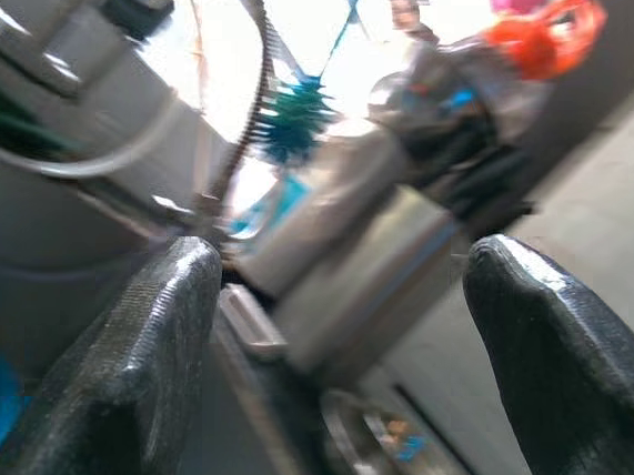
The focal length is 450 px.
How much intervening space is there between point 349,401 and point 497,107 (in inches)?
12.95

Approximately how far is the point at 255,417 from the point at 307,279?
17.7 centimetres

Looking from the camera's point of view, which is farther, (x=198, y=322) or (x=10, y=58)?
(x=10, y=58)

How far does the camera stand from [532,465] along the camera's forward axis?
0.07 m

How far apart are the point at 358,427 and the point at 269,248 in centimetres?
21.0

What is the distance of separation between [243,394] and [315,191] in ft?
0.76

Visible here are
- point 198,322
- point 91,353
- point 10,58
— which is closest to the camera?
point 91,353

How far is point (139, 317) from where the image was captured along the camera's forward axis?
66mm

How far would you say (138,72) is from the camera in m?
0.42

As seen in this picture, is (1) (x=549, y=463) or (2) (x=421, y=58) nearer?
(1) (x=549, y=463)

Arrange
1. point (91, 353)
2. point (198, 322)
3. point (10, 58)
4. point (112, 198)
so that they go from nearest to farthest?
point (91, 353), point (198, 322), point (10, 58), point (112, 198)

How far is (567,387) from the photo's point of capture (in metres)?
0.06

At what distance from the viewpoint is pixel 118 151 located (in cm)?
43.1

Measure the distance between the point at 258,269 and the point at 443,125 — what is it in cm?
25.8

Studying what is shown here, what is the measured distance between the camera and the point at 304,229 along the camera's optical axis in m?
0.47

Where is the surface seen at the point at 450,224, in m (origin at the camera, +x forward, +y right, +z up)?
(0.442, 0.134, 0.013)

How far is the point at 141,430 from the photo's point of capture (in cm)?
5.9

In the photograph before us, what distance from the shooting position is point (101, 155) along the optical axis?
0.42 m

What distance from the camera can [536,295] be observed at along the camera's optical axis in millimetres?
72

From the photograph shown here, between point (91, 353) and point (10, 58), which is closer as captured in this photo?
point (91, 353)

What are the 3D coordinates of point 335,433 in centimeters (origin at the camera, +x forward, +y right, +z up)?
(33.1, 1.4, -14.8)

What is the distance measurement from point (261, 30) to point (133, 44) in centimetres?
15.0

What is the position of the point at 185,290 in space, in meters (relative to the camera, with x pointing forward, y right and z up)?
(0.078, -0.023, -0.009)
